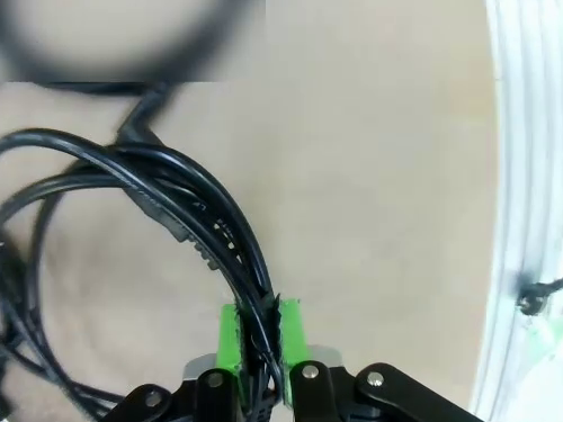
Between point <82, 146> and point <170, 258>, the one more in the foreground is point <82, 146>.
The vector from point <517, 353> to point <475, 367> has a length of 0.25m.
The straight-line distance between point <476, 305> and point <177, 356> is 0.21m.
